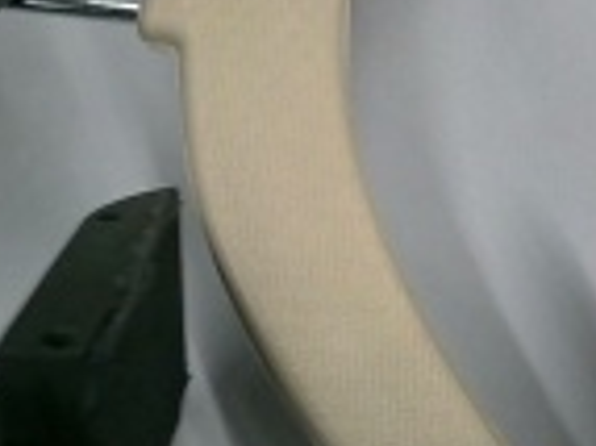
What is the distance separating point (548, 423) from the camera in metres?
0.106

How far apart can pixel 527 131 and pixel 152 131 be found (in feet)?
0.174

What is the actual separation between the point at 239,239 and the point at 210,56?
26mm

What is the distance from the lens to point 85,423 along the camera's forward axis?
64 mm

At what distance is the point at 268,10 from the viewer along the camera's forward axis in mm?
110

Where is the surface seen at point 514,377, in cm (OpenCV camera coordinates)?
(2.6, 1.9, 10.9)

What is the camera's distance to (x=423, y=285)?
0.116 meters

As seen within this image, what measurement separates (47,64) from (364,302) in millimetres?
69

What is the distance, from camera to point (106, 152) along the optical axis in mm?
129

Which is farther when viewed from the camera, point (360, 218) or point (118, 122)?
point (118, 122)

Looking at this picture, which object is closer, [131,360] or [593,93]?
[131,360]

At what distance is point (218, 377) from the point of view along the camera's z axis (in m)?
0.112

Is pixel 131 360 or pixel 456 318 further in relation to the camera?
pixel 456 318

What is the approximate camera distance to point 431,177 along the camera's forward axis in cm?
12.3

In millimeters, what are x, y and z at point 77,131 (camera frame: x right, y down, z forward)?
(-32, -13, 131)

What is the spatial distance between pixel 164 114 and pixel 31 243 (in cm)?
2.6

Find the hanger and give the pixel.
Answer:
(318,218)

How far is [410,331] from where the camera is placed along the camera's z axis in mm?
94
